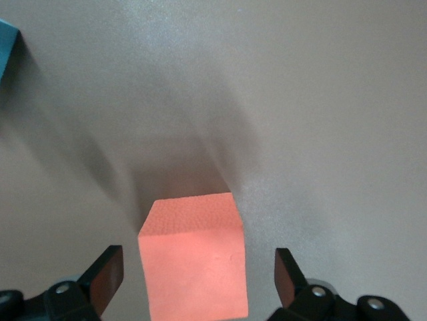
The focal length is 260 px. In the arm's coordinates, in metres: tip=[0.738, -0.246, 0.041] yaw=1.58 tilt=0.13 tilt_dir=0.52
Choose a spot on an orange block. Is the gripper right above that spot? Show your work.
Orange block: pixel (193, 260)
Going straight down, the gripper lands at: (199, 261)
Error right in the image ≈ -0.003 m
Error up in the image ≈ 0.010 m
Image right, in the arm's axes = (cos(yaw), sin(yaw)) = (cos(1.58), sin(1.58)) = (-0.009, 1.000)
Image up, in the arm's axes = (-sin(yaw), cos(yaw)) = (-1.000, -0.009)
Move = error right · image right + error up · image up = -0.003 · (-0.009, 1.000) + 0.010 · (-1.000, -0.009) = (-0.010, -0.003) m
New position = tip + move = (0.738, -0.246) + (-0.010, -0.003) = (0.728, -0.249) m
Distance to move = √((-0.010)² + (-0.003)²) = 0.010 m
Lined up (within 0.02 m)? 0.010 < 0.02, so yes
